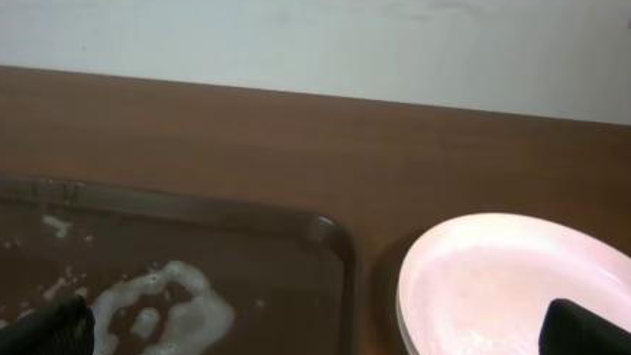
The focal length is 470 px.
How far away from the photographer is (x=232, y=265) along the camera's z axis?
345 millimetres

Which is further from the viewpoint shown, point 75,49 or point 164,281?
point 75,49

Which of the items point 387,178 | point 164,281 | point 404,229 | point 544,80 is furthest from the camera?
point 544,80

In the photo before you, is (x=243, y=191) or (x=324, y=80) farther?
(x=324, y=80)

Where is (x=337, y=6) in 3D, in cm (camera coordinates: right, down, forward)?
(2.8, -21.1, 56.7)

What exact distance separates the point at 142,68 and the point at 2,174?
0.891 feet

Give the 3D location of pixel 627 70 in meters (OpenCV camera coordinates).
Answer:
(0.396, -0.136, 0.585)

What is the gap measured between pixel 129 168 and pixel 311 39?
28.0 cm

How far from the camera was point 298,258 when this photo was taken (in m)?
0.356

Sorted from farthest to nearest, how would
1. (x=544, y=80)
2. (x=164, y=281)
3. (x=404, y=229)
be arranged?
1. (x=544, y=80)
2. (x=404, y=229)
3. (x=164, y=281)

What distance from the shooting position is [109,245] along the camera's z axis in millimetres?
353

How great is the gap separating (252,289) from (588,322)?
0.266 m

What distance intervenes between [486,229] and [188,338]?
0.228 metres

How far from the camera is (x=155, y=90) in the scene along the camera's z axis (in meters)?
0.605

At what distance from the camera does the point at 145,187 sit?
1.398 ft

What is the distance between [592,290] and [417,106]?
1.109ft

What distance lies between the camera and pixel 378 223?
404 mm

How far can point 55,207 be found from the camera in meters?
0.385

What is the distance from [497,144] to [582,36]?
0.587ft

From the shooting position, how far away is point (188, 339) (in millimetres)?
290

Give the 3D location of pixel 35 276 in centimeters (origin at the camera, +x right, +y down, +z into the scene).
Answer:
(-19.1, 6.7, 32.2)

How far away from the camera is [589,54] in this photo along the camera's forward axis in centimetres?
57.7

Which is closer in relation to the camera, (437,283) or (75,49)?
(437,283)
